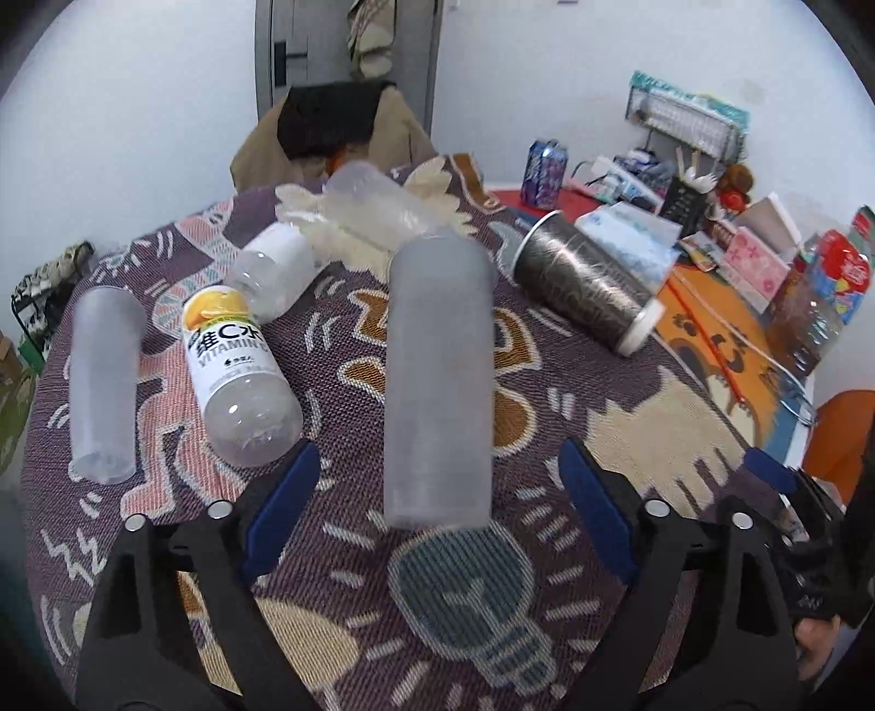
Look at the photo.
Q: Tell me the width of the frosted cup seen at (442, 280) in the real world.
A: 6.2 centimetres
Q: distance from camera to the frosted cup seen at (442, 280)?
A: 21.8 centimetres
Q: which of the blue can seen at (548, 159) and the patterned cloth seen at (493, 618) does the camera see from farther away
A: the blue can
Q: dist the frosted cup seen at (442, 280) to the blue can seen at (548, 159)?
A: 37.1 centimetres
